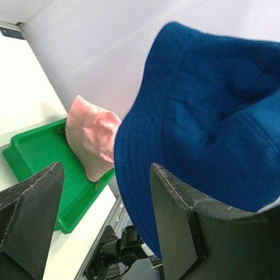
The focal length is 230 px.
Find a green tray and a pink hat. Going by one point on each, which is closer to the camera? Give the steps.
Green tray: pixel (37, 153), depth ~ 60.3 cm
Pink hat: pixel (92, 131), depth ~ 69.4 cm
Compare the depths: 60.3 < 69.4
Answer: green tray
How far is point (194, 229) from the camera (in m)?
0.065
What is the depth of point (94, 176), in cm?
76.1
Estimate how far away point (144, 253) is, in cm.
58.8
